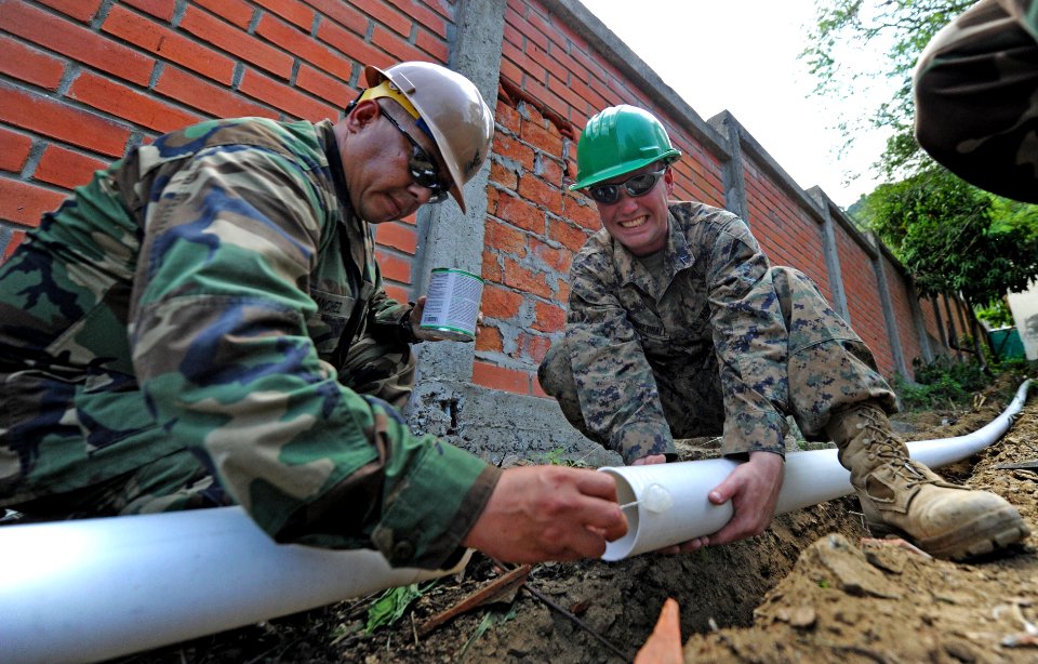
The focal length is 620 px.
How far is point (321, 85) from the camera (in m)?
1.347
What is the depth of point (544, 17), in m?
1.954
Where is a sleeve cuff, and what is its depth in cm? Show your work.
Location: (436, 507)
Endpoints: (393, 566), (474, 455)
Size in pixels = √((474 - 393)² + (566 - 455)²) = 137 px
Physical size ≈ 13.2 cm
Depth = focal length · physical size / size in pixels = 620 · 13.2 / 137 = 59.7 cm
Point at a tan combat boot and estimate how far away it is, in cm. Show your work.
Location: (917, 493)
Endpoints: (826, 426), (1001, 547)
Size in pixels = √((1001 - 826)² + (547 - 426)²) = 213 px
Physical size ≈ 32.1 cm
Depth = focal length · physical size / size in pixels = 620 · 32.1 / 213 = 93.4 cm
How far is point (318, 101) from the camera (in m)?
1.342
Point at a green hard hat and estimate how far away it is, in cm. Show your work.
Location: (620, 145)
Endpoints: (576, 162), (664, 129)
Size in pixels = √((664 - 576)² + (162 - 129)²) = 94 px
Physical size ≈ 20.5 cm
Depth = focal length · physical size / size in pixels = 620 · 20.5 / 94 = 135.2 cm
